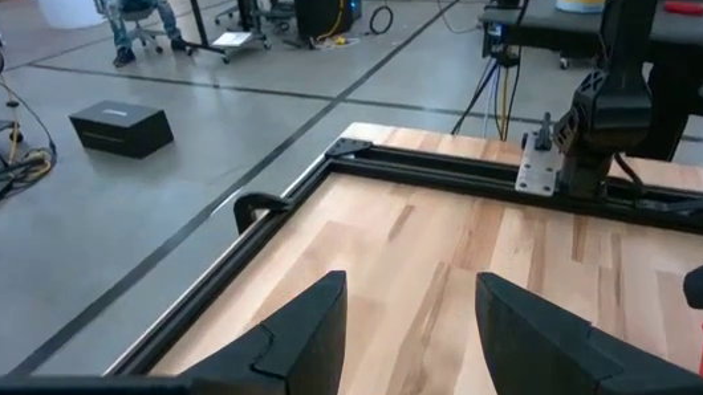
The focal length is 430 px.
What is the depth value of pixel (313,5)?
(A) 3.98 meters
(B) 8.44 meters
A

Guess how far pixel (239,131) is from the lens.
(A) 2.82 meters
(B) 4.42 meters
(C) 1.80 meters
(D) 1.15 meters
A

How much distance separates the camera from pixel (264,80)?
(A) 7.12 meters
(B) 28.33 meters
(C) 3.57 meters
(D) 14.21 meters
C

